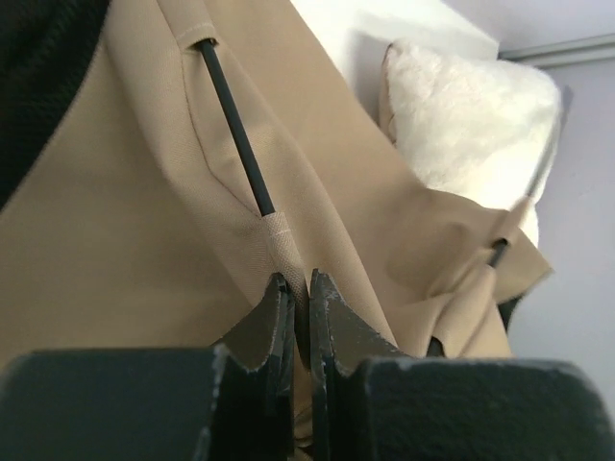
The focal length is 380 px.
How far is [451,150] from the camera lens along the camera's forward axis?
0.37 m

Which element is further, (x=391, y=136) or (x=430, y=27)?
(x=430, y=27)

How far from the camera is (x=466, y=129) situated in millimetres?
365

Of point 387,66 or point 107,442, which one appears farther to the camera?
point 387,66

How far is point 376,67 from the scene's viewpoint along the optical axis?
0.40 metres

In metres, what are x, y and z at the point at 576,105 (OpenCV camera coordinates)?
(0.409, -0.202, 0.572)

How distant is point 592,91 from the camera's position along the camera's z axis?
0.56 meters

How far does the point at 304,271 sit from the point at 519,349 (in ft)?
2.19

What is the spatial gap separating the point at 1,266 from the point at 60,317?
3.0 cm

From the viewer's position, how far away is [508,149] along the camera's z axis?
41.1 centimetres

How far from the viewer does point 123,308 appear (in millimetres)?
168

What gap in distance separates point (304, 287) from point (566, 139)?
0.64m

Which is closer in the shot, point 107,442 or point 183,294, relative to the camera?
point 107,442

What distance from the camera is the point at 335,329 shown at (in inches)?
3.42

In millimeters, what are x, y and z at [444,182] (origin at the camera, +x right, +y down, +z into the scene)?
(136, -54, 381)

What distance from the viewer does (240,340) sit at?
8.0cm

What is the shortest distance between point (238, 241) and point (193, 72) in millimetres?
66
